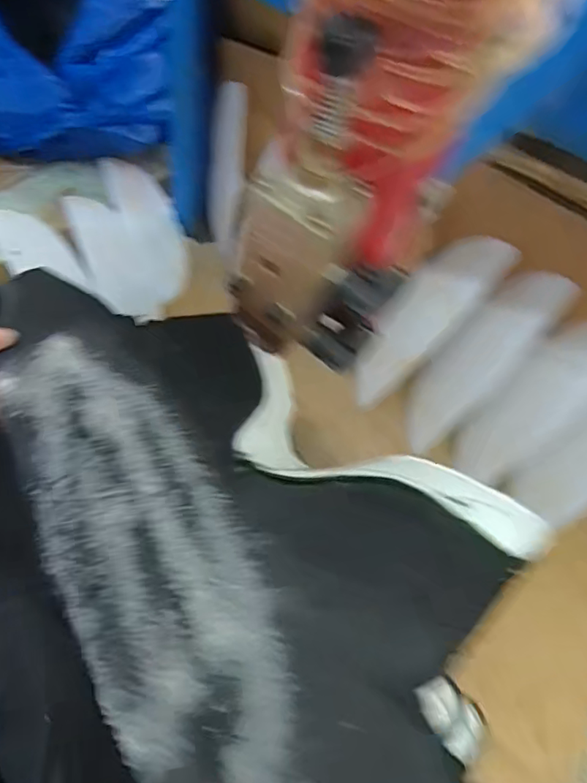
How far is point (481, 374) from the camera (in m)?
0.495
